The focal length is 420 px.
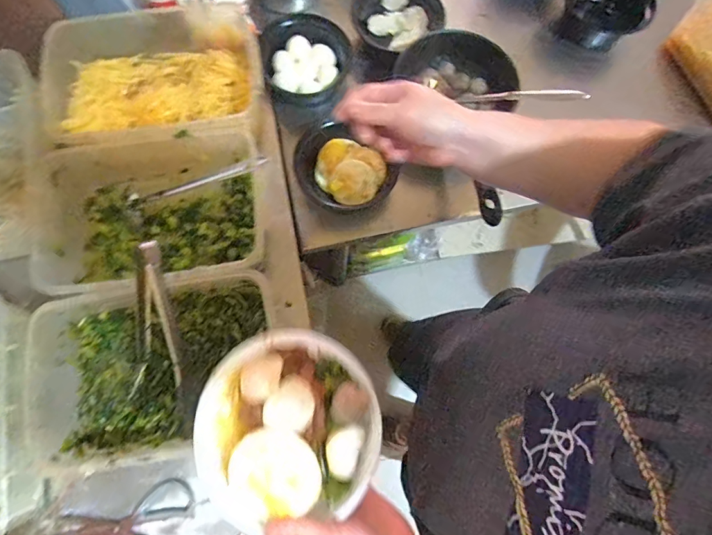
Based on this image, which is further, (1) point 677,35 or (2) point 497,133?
(1) point 677,35

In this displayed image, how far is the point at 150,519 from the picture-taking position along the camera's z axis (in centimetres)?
56.7

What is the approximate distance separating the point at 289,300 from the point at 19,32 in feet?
3.08

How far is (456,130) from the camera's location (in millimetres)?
391

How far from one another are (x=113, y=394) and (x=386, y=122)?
53.2 centimetres

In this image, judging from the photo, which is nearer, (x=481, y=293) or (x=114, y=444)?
(x=114, y=444)

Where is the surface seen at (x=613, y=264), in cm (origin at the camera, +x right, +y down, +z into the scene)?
(17.9, -0.2, 29.4)

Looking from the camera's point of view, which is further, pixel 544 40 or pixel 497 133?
pixel 544 40

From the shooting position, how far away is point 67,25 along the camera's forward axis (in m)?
0.64

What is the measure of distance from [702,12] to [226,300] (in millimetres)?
997

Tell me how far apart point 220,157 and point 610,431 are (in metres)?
0.59

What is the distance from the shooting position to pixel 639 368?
0.25m

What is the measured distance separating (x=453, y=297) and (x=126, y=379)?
122.1 centimetres

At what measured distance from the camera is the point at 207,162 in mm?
649

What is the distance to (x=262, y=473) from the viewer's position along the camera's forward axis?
1.150ft

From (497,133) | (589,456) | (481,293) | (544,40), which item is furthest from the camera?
(481,293)

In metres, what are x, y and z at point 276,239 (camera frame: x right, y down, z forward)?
(-0.125, -0.044, 0.644)

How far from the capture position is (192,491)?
1.874ft

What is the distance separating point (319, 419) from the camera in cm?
36.4

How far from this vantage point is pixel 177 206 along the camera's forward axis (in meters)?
0.68

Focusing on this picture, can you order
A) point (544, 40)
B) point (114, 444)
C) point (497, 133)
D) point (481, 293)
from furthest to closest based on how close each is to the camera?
point (481, 293) → point (544, 40) → point (114, 444) → point (497, 133)

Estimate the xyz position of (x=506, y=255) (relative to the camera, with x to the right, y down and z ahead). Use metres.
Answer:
(0.516, -0.043, 1.443)

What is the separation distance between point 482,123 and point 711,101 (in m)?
0.72
